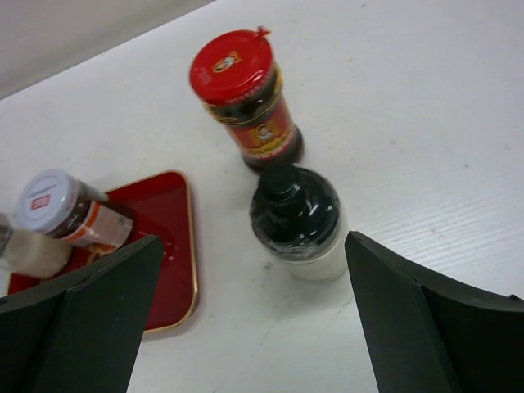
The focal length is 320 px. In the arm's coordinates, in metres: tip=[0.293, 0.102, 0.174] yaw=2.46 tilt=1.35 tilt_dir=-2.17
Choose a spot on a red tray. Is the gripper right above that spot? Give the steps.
Red tray: pixel (159, 198)
Going straight down, the gripper lands at: (317, 296)
Offset right in the picture ≈ -0.174 m
Offset up in the picture ≈ 0.122 m
Picture right, in the arm's axes = (cos(yaw), sin(yaw)) = (cos(2.46), sin(2.46)) = (-0.777, 0.630)
Picture up, in the arm's axes = (-sin(yaw), cos(yaw)) = (-0.630, -0.777)
Move = offset right × picture right + offset up × picture up = -0.174 × (-0.777, 0.630) + 0.122 × (-0.630, -0.777) = (0.058, -0.204) m
Goal = tip + move = (0.293, 0.102) + (0.058, -0.204) = (0.351, -0.102) m
Length of the move = √(0.058² + (-0.204)²) = 0.212 m
Lined up (within 0.02 m)? 0.212 ≥ 0.02, so no
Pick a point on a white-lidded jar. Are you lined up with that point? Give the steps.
White-lidded jar: pixel (59, 206)
Going straight down, the gripper lands at: (317, 296)
Offset right in the picture ≈ -0.206 m
Offset up in the picture ≈ 0.074 m
Picture right, in the arm's axes = (cos(yaw), sin(yaw)) = (cos(2.46), sin(2.46)) = (-0.777, 0.630)
Picture up, in the arm's axes = (-sin(yaw), cos(yaw)) = (-0.630, -0.777)
Move = offset right × picture right + offset up × picture up = -0.206 × (-0.777, 0.630) + 0.074 × (-0.630, -0.777) = (0.113, -0.187) m
Goal = tip + move = (0.293, 0.102) + (0.113, -0.187) = (0.406, -0.085) m
Length of the move = √(0.113² + (-0.187)²) = 0.218 m
Lined up (within 0.02 m)? 0.218 ≥ 0.02, so no
